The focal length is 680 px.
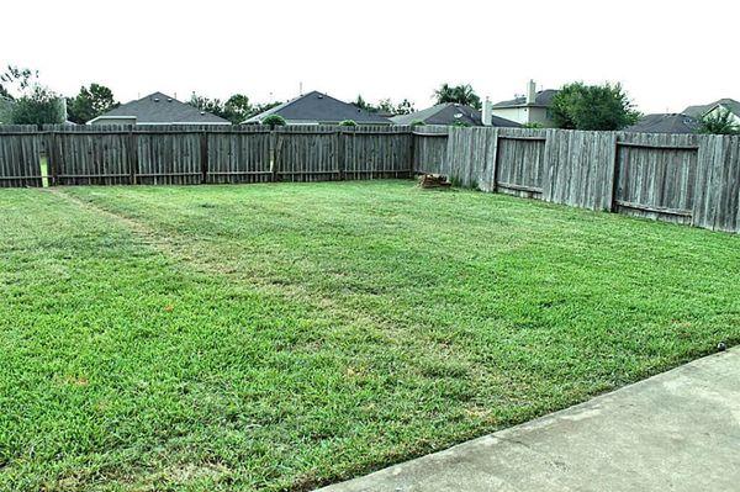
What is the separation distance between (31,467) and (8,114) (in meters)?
35.5

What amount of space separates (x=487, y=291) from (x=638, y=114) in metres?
42.6

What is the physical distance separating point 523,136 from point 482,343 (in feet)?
34.2

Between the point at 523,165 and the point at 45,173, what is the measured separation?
10.7m

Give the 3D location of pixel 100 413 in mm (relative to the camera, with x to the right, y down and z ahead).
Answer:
(-1313, 817, 3291)

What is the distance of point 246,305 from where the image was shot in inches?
208

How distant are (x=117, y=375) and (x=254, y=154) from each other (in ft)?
43.5

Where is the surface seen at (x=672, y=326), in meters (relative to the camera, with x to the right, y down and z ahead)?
(2.21, 0.59, 4.93)

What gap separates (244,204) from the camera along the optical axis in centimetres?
1170

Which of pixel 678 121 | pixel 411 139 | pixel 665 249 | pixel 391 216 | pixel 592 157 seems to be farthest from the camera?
pixel 678 121

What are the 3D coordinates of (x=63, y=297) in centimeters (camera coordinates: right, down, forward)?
(-244, 41, 537)

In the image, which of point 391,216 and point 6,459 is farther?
point 391,216

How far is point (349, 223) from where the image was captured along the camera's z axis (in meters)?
9.59

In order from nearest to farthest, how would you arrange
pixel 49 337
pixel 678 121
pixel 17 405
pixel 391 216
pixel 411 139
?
pixel 17 405 → pixel 49 337 → pixel 391 216 → pixel 411 139 → pixel 678 121

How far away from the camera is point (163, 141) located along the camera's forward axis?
15766 millimetres

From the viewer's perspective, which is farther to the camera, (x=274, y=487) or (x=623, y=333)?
(x=623, y=333)

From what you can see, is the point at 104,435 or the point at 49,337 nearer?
the point at 104,435

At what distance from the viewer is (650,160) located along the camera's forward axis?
444 inches

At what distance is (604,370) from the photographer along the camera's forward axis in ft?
13.3

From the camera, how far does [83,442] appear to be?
3010 millimetres

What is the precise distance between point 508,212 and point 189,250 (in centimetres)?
586

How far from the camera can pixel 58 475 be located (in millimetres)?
2740

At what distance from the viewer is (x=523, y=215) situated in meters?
11.1
